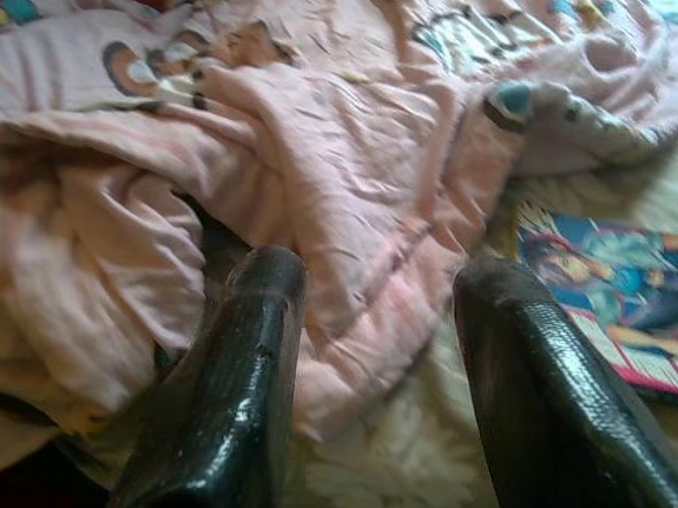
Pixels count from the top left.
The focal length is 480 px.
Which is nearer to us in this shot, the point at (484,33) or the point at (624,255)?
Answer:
point at (624,255)
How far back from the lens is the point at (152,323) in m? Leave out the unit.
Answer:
0.268
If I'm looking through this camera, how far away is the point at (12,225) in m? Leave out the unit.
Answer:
0.259
